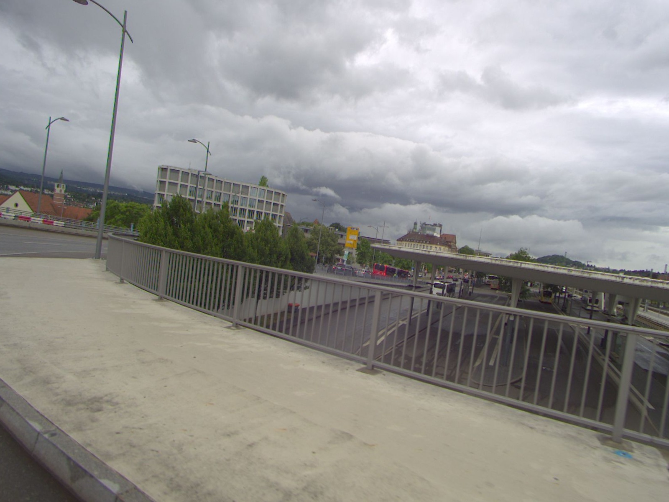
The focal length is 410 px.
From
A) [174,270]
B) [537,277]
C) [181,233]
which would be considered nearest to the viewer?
[174,270]

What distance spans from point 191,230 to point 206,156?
12845 millimetres

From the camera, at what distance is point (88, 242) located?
3079cm

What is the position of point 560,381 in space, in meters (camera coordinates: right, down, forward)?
(16.45, 9.10, 28.86)

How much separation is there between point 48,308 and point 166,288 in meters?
1.88

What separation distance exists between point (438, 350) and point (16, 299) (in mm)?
31202

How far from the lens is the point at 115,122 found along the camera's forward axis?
15308mm

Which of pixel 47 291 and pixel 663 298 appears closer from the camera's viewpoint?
pixel 47 291

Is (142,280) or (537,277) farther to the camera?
(537,277)

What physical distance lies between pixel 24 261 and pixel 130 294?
640 centimetres

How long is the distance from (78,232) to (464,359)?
1348 inches

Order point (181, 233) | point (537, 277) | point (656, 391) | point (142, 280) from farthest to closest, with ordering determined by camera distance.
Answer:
point (656, 391) > point (537, 277) > point (181, 233) > point (142, 280)

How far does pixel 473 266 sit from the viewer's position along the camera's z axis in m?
28.5

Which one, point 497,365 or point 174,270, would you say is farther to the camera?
point 497,365

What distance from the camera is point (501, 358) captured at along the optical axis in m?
33.1

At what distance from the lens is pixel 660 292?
775 inches

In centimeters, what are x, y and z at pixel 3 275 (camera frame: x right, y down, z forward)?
(-739, 53, 970)

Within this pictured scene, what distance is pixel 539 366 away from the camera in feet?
107

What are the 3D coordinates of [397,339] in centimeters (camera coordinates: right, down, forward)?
(557, 753, 3576)

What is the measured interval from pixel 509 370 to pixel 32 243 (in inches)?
1216

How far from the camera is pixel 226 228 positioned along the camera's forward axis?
25407 millimetres

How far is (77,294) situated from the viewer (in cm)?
801

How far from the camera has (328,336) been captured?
111ft
